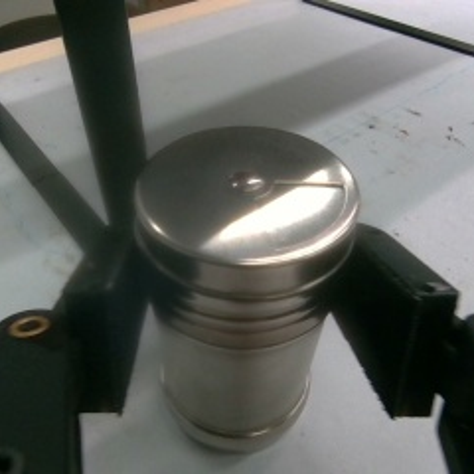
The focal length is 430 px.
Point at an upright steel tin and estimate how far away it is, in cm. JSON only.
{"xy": [243, 297], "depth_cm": 6.6}
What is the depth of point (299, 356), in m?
0.08
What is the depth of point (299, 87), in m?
0.27
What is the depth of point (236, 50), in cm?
31.7
